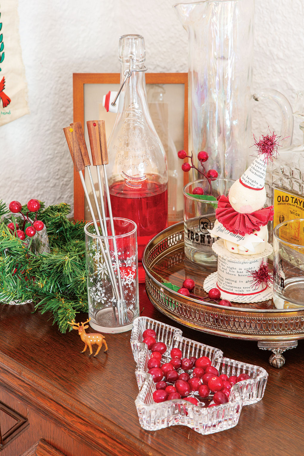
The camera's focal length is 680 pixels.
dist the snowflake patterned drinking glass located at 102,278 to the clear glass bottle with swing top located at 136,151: 195 millimetres
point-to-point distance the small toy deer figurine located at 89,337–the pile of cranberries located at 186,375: 122 millimetres
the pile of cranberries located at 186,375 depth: 703 millimetres
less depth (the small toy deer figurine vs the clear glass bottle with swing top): the small toy deer figurine
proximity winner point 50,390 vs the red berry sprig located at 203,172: point 50,390
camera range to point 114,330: 796 millimetres
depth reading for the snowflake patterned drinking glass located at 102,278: 797 millimetres
